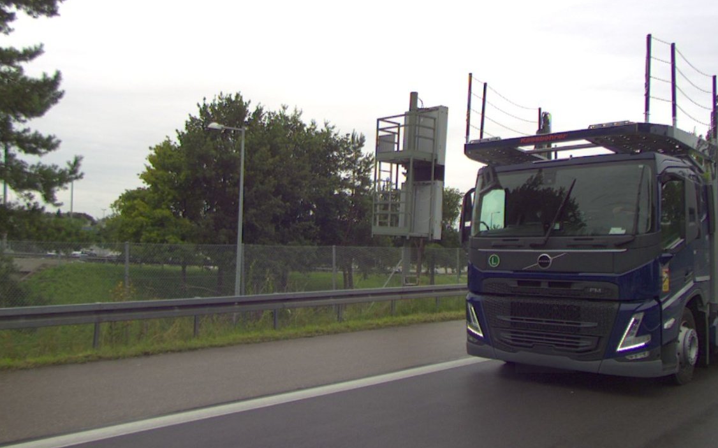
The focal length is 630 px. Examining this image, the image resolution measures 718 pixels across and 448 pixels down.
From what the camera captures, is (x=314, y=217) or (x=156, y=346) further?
(x=314, y=217)

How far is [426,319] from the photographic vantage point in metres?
15.3

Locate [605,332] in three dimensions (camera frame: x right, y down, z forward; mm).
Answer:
(2787, 1206, 7549)

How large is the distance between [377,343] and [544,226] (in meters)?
3.90

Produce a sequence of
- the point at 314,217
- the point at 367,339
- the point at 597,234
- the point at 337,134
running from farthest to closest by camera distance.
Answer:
the point at 337,134
the point at 314,217
the point at 367,339
the point at 597,234

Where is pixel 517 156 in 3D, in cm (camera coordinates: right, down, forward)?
(217, -90, 916)

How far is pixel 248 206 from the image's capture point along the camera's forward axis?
38.2 m

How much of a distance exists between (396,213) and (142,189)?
23.9m

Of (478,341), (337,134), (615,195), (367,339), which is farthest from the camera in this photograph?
(337,134)

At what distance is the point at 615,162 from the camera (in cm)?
777

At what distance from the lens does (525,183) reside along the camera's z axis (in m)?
9.62

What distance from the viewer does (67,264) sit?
34.7 metres

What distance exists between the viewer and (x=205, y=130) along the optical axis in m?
40.7

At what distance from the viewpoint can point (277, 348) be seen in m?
10.2

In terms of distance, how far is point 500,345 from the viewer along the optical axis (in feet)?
27.7

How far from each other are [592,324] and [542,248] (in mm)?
1035

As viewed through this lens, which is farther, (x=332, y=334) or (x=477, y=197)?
(x=332, y=334)

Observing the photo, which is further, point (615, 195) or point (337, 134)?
point (337, 134)

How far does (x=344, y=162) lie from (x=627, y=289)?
4358 cm

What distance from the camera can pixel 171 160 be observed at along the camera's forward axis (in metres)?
37.6

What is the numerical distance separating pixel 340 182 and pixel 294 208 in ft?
13.7

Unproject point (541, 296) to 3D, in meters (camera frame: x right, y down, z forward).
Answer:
(2.23, 0.86, 8.10)

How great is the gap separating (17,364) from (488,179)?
22.5 feet
